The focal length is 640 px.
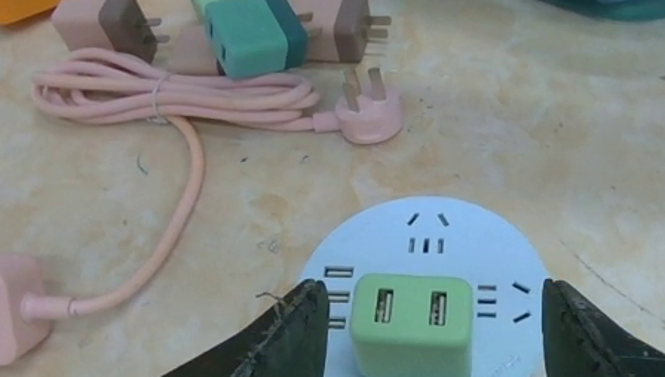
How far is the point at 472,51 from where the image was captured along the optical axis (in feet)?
1.301

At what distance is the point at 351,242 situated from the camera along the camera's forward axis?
28.5 cm

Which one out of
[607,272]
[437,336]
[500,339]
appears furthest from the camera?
[607,272]

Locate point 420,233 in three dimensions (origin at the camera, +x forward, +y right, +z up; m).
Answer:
(0.282, 0.040, -0.020)

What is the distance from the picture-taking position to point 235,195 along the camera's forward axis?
35.4cm

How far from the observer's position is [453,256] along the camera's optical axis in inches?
10.71

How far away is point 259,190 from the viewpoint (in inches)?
13.91

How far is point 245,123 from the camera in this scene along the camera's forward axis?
37.6cm

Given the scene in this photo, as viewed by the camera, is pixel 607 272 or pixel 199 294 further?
pixel 199 294

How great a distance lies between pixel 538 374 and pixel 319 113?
0.620 feet

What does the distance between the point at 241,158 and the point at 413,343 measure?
0.639 feet

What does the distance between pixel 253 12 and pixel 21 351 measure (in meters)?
0.203

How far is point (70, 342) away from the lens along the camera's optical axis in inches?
12.38

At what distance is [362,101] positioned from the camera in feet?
1.171

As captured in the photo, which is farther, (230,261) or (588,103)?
(588,103)

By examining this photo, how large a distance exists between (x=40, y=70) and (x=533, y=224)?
1.090 ft

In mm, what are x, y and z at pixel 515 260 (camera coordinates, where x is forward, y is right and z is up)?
(265, 78, -31)

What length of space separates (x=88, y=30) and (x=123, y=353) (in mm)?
206

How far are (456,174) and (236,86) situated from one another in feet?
0.435

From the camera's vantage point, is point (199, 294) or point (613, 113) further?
point (613, 113)

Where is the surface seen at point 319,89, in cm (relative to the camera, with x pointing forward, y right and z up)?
(39.6, -0.6, 5.9)

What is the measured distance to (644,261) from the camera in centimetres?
28.5

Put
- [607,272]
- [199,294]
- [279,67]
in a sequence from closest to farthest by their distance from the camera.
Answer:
[607,272] → [199,294] → [279,67]
